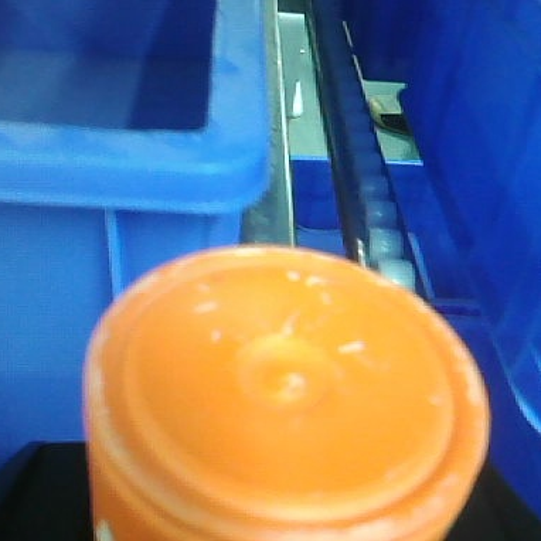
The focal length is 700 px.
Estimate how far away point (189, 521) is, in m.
0.069
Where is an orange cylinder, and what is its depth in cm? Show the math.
Pixel: (283, 387)
Endpoints: (88, 451), (487, 451)
Span in pixels = 487 − 88 = 399 px
Real span ≈ 4.3 cm
Depth = focal length × real span ÷ span in pixels = 700 × 4.3 ÷ 399 = 7.5 cm
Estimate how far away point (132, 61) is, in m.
0.603
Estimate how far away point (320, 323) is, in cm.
8.5
